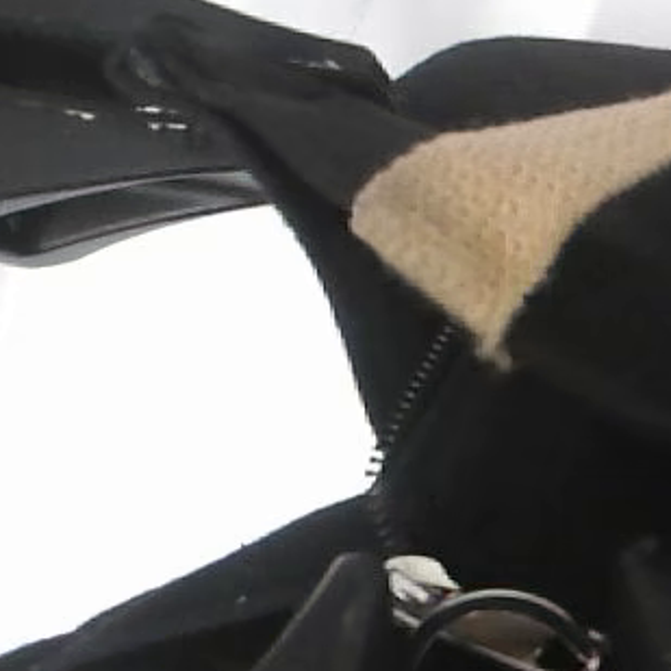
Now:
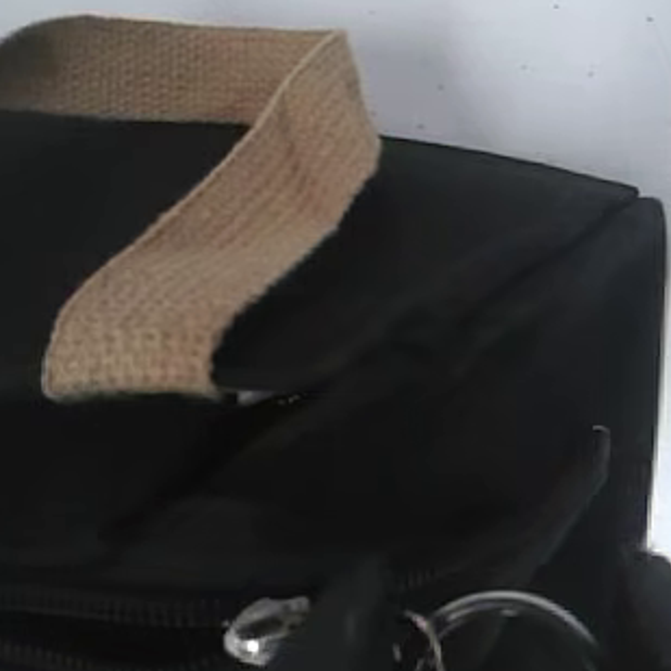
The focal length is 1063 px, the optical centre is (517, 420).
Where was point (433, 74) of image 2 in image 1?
out of view
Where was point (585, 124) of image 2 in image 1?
out of view
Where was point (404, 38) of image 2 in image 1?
out of view
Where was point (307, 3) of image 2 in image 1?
out of view
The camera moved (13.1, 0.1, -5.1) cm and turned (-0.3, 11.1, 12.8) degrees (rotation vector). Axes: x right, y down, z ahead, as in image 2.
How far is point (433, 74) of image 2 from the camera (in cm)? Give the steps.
In image 1: out of view, so can't triangulate
Depth by eye ≈ 31.1 cm
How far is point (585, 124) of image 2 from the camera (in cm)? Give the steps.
In image 1: out of view, so can't triangulate
Depth by eye ≈ 30.5 cm
